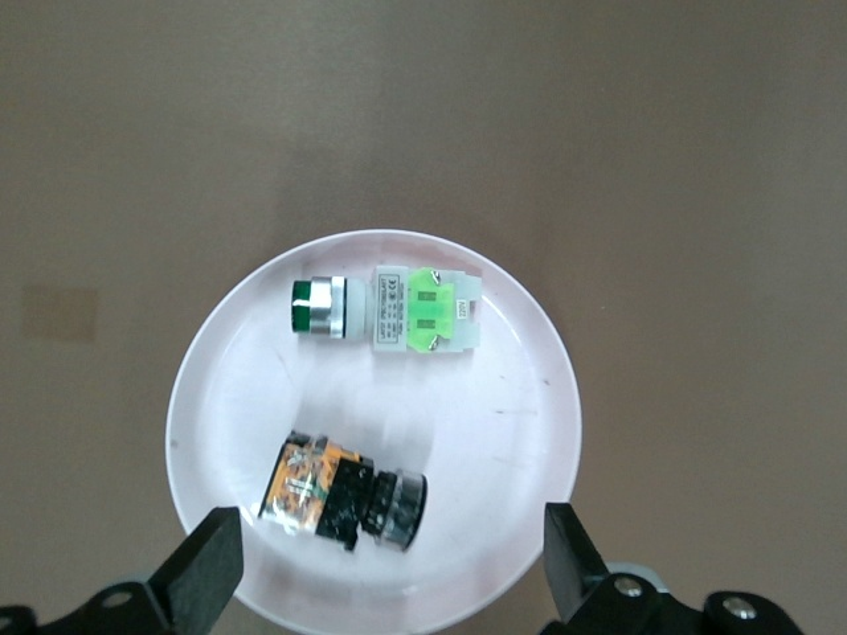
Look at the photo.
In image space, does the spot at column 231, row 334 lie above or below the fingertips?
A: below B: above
B: above
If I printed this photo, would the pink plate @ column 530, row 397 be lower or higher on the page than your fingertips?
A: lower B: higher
B: higher
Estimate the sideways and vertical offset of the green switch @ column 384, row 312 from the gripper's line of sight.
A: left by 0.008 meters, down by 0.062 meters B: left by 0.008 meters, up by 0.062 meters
B: left by 0.008 meters, up by 0.062 meters
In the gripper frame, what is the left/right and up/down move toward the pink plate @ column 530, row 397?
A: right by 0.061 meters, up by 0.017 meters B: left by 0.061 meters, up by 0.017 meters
A: right by 0.061 meters, up by 0.017 meters
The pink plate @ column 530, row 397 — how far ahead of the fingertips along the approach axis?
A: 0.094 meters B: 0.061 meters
A: 0.094 meters
